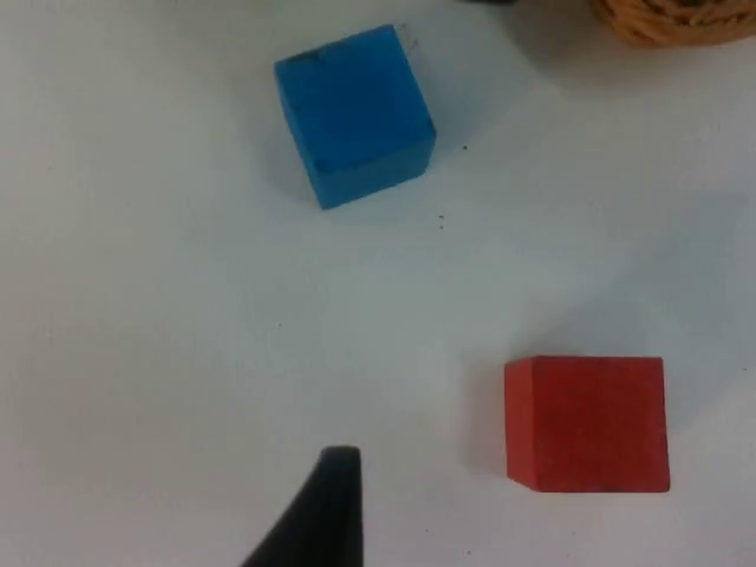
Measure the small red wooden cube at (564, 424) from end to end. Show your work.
Real size ≈ 6.5 cm
Edge pixels: (504, 424), (666, 424)
Size in pixels = 666 - 504 = 162 px
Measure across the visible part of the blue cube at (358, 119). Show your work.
Real size ≈ 6.3 cm
Edge pixels: (331, 43), (383, 188)
Size in pixels = √((383 - 331)² + (188 - 43)²) = 154 px
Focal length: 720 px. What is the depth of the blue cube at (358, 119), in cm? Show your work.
Depth = focal length · real size / size in pixels = 720 · 6.3 / 154 = 29.5 cm
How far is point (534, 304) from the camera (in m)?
0.319
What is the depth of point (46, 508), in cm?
30.3
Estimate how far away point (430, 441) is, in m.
0.309
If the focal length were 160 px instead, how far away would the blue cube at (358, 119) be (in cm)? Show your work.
Depth = focal length · real size / size in pixels = 160 · 6.3 / 154 = 6.5 cm
